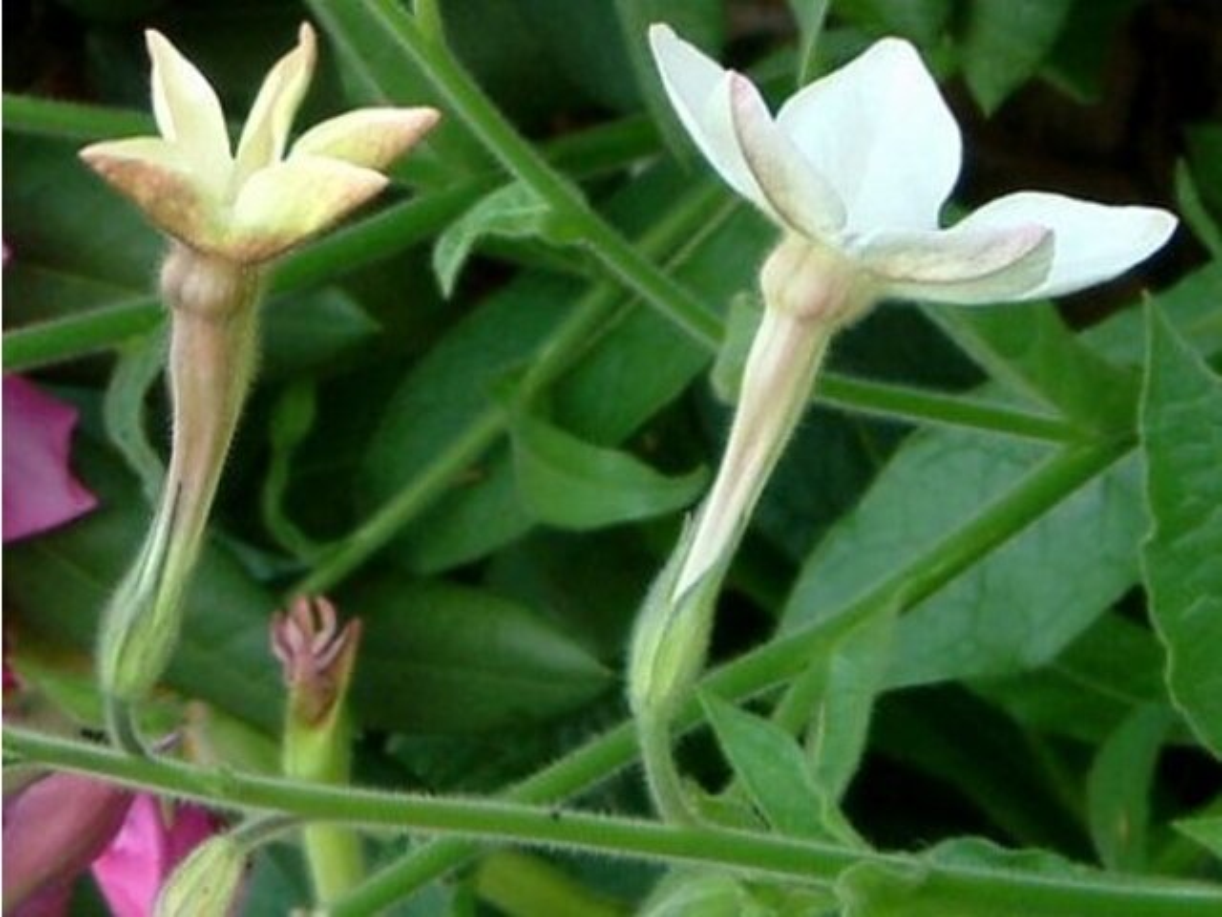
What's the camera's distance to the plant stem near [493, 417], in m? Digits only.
0.586
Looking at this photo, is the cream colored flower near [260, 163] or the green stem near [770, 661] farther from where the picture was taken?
green stem
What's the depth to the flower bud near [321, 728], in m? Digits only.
0.509
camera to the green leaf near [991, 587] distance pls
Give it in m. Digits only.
0.549
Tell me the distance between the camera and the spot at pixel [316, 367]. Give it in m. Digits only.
0.592
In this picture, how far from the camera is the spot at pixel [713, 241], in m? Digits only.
0.582
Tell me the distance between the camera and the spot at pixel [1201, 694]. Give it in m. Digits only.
0.493
